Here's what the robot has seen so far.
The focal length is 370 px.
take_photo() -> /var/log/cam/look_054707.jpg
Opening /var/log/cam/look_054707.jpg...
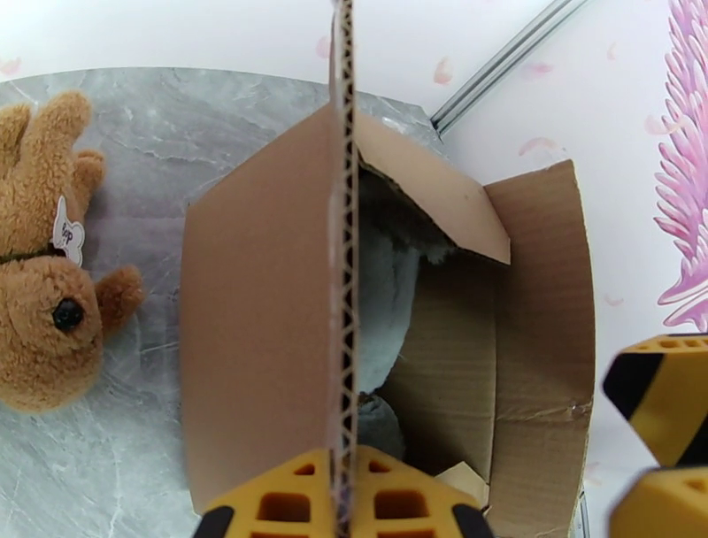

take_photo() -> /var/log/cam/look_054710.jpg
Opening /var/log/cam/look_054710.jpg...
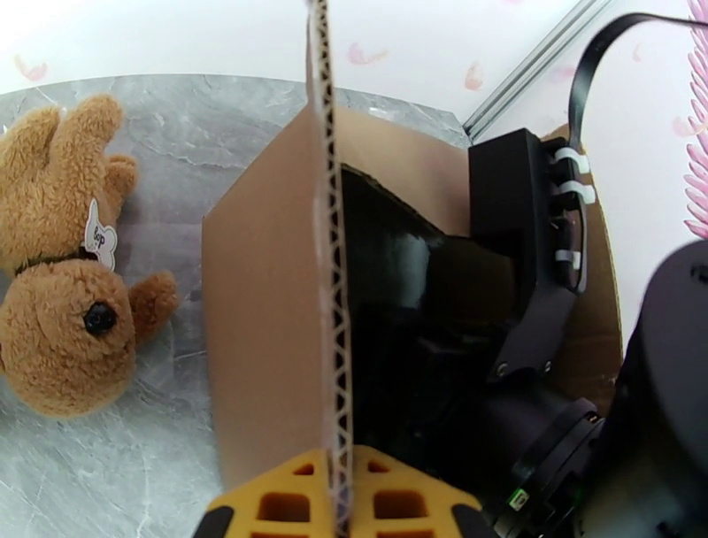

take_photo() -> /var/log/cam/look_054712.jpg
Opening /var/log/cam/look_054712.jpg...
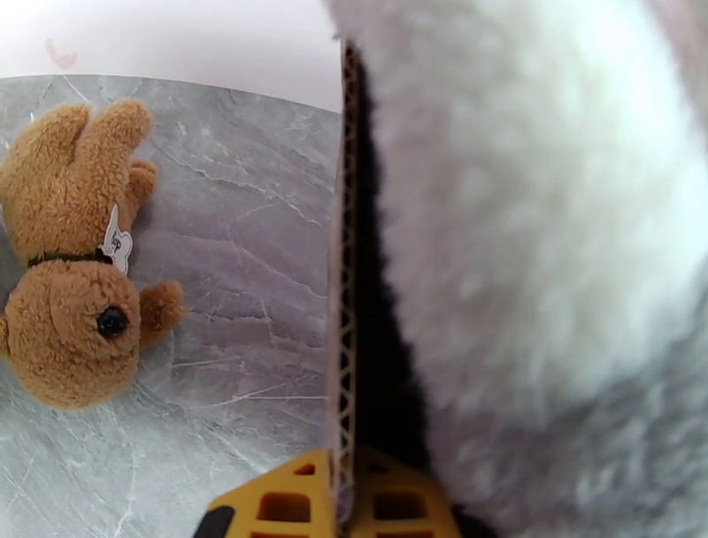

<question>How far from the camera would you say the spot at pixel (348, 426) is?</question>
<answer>5.9 centimeters.</answer>
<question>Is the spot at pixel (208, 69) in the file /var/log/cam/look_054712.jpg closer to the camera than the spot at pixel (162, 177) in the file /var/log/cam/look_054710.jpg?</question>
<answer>No.</answer>
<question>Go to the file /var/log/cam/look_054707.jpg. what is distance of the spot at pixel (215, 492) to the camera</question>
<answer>18.9 centimeters.</answer>
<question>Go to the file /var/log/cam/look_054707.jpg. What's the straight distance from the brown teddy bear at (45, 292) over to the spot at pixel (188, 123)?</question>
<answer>29.7 centimeters.</answer>
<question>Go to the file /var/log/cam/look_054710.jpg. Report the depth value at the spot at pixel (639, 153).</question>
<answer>41.9 centimeters.</answer>
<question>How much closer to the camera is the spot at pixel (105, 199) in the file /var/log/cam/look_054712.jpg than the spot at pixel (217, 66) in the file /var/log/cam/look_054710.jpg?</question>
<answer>21.0 centimeters.</answer>
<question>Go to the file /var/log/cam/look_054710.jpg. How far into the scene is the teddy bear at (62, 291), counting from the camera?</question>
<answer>15.9 centimeters.</answer>
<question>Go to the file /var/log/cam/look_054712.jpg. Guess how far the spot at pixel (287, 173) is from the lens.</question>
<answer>43.9 centimeters.</answer>
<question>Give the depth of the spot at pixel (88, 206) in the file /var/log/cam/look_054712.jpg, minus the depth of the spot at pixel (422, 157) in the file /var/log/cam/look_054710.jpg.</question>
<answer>5.2 centimeters.</answer>
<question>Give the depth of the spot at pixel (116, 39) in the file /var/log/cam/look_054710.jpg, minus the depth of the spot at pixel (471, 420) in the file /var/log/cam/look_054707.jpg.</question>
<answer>9.5 centimeters.</answer>
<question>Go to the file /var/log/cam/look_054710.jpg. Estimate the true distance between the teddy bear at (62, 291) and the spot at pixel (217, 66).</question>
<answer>39.3 centimeters.</answer>
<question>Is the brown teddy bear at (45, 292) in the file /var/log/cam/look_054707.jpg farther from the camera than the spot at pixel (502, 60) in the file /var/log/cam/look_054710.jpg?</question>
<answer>No.</answer>
